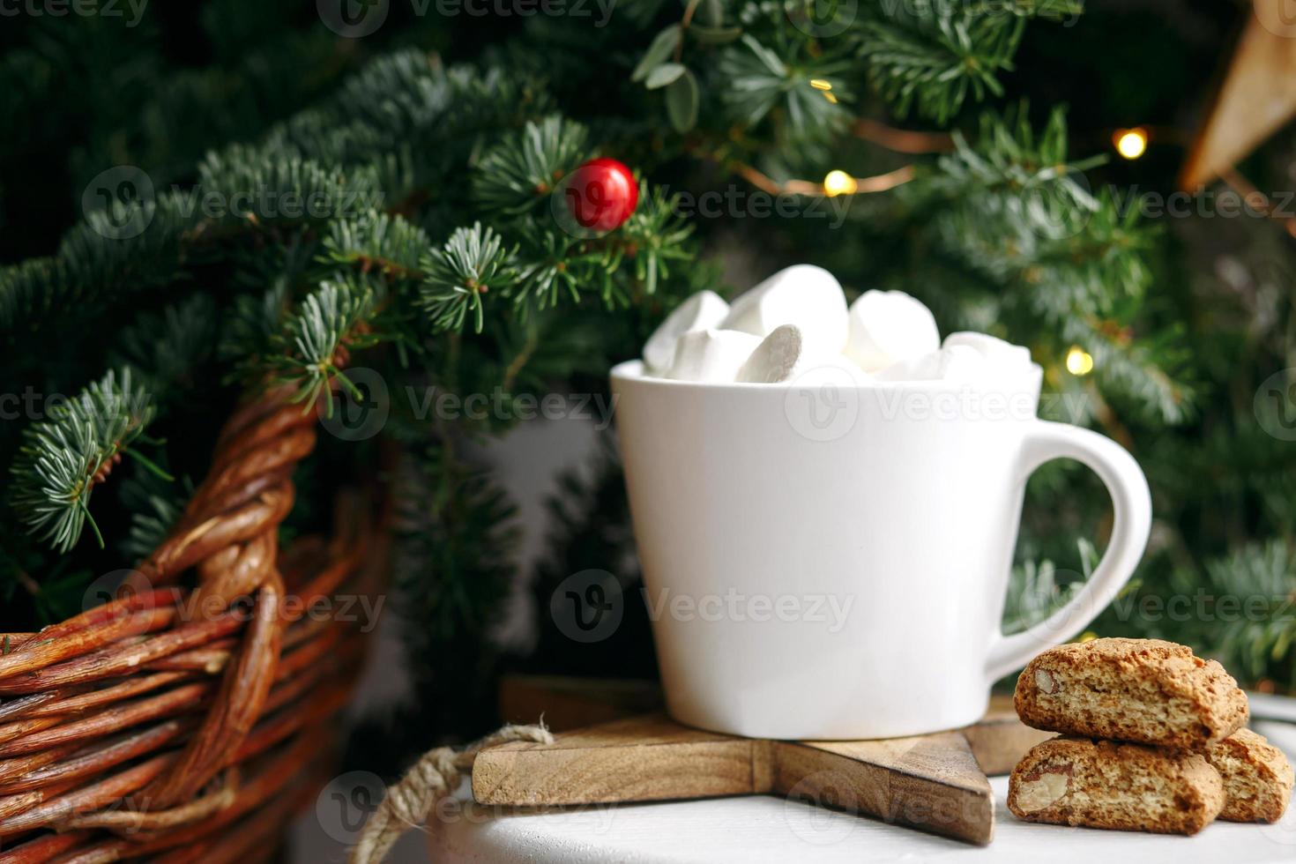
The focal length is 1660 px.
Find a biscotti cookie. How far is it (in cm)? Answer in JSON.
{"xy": [1130, 693], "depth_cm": 37.0}
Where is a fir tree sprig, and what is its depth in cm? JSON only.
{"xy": [78, 456], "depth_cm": 38.2}
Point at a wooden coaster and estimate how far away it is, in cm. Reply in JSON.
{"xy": [741, 766], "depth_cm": 41.1}
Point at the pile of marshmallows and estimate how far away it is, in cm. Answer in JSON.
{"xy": [818, 337], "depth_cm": 41.4}
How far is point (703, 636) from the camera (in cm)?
41.2
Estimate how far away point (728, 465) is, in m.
0.397
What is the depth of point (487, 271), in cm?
39.5
